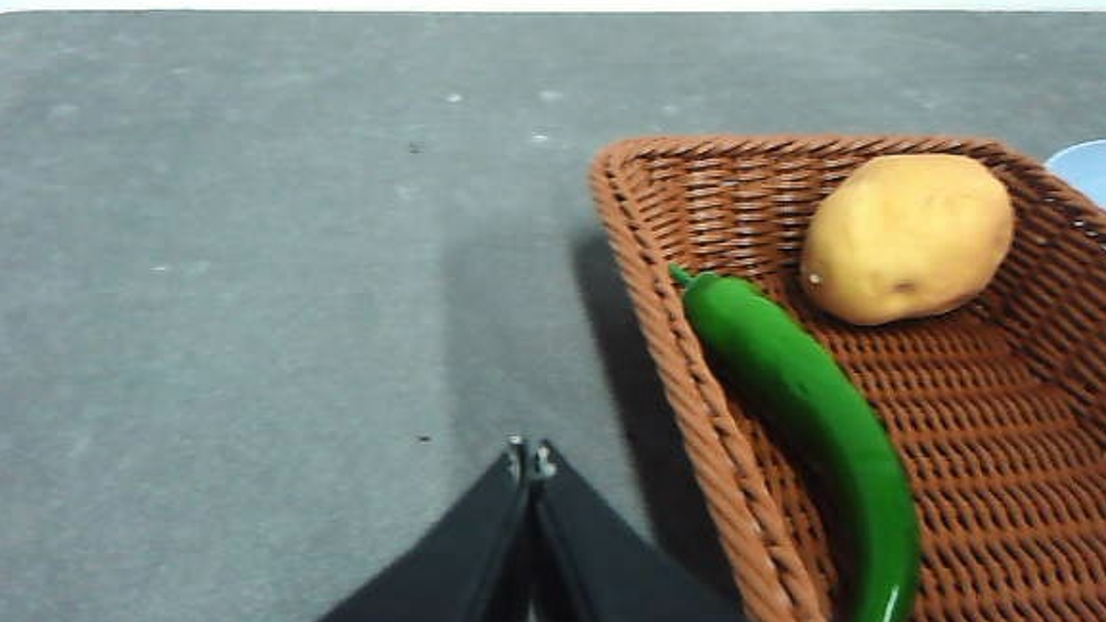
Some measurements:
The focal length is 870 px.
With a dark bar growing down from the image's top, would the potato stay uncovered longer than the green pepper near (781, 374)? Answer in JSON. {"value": "no"}
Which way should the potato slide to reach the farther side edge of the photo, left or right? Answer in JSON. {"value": "left"}
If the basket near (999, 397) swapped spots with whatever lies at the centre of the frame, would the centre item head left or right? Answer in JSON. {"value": "right"}
